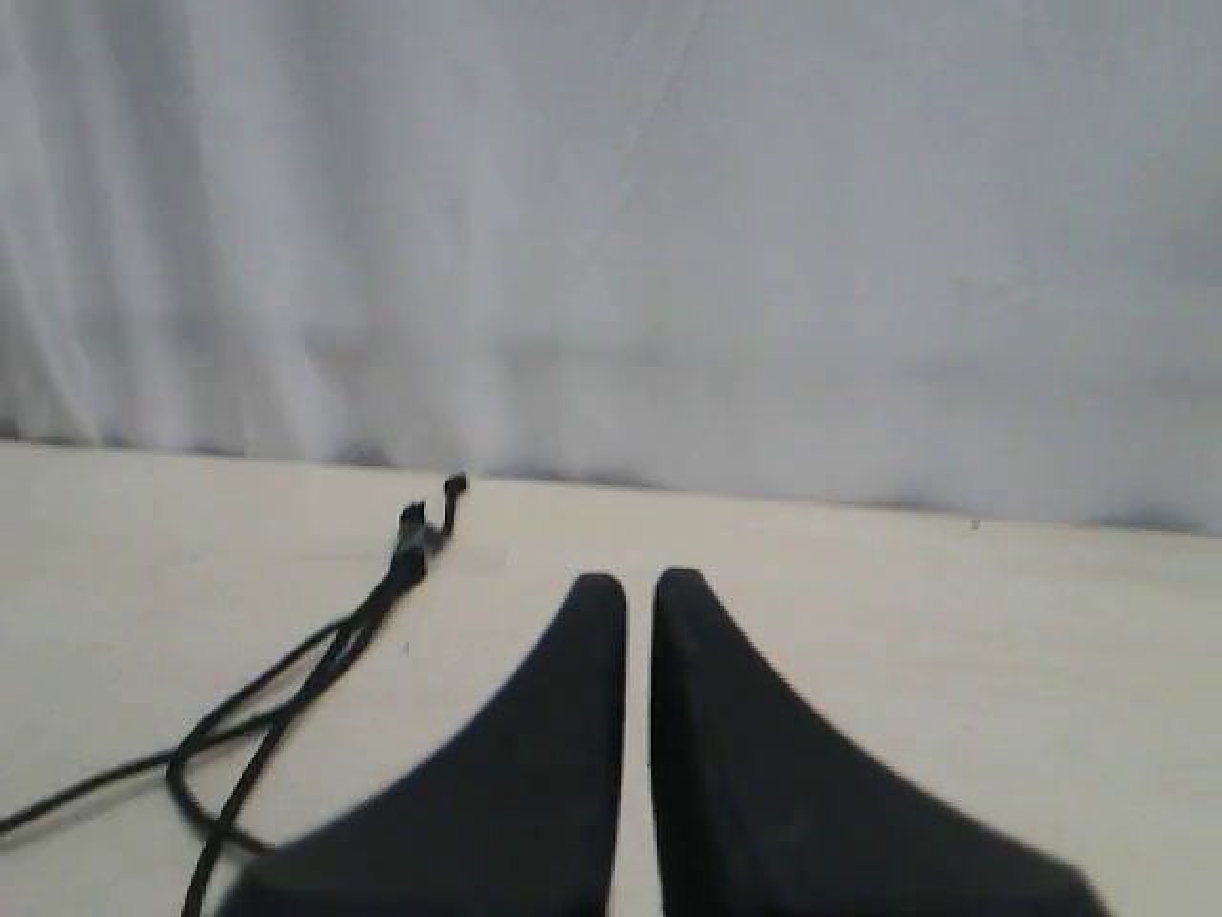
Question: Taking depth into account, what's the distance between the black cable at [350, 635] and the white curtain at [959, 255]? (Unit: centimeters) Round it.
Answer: Around 46 cm

